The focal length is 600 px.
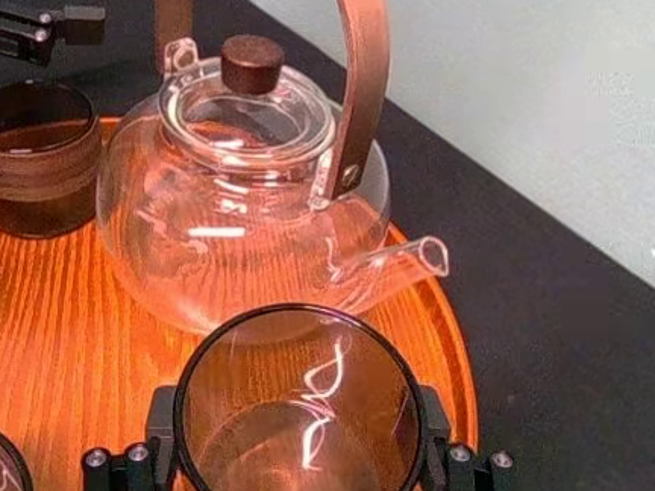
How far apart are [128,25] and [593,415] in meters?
0.471

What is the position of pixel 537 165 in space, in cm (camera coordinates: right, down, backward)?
(13.7, -5.3, -40.4)

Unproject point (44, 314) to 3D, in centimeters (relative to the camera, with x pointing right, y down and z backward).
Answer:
(-13.7, 3.3, -27.8)

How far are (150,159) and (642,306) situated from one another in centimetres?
28.3

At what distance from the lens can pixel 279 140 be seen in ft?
0.823

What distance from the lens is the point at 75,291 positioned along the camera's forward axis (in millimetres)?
291

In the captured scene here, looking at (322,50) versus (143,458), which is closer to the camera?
(143,458)

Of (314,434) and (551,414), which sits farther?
(551,414)

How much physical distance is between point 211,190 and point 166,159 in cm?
2.7

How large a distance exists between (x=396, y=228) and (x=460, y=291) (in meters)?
0.050

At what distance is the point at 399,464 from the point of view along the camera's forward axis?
176 mm

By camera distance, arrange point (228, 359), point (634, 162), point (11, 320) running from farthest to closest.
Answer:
point (634, 162) > point (11, 320) > point (228, 359)

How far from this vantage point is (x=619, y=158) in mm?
360

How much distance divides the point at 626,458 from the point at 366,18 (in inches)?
8.86

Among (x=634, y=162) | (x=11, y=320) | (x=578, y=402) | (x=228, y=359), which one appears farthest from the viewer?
(x=634, y=162)

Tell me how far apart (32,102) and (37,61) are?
61 mm

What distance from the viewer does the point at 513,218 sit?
0.396 m

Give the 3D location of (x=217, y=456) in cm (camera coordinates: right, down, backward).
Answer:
(-3.5, 6.8, -19.1)

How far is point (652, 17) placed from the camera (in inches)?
12.57

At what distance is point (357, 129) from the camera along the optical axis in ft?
0.717

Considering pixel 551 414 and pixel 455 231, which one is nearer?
pixel 551 414

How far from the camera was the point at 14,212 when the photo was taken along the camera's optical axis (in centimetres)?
29.5

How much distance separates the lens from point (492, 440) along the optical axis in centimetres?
27.5
